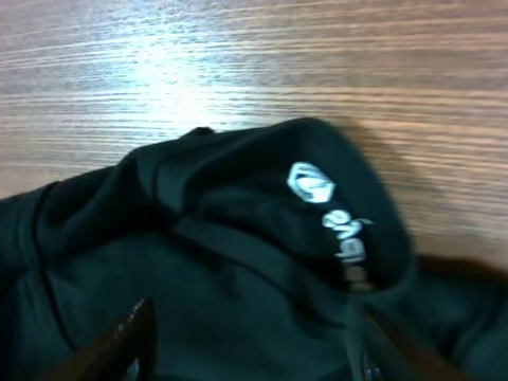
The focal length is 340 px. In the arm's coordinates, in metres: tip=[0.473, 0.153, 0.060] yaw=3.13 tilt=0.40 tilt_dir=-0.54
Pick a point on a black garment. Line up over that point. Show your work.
Black garment: pixel (185, 229)
Where the gripper would land: (304, 244)
Gap right in the picture ≈ -0.056 m
Gap up in the picture ≈ -0.001 m
Picture right, in the arm's axes = (cos(yaw), sin(yaw)) = (cos(3.13), sin(3.13)) = (-1.000, 0.012)
Picture up, in the arm's axes = (-sin(yaw), cos(yaw)) = (-0.012, -1.000)
Move = gap right · picture right + gap up · picture up = -0.056 · (-1.000, 0.012) + (-0.001) · (-0.012, -1.000) = (0.056, 0.000) m
New position = tip + move = (0.473, 0.153) + (0.056, 0.000) = (0.529, 0.153) m
Distance to move = √(0.056² + 0.000²) = 0.056 m
Lined up already (within 0.02 m)? 0.056 ≥ 0.02, so no
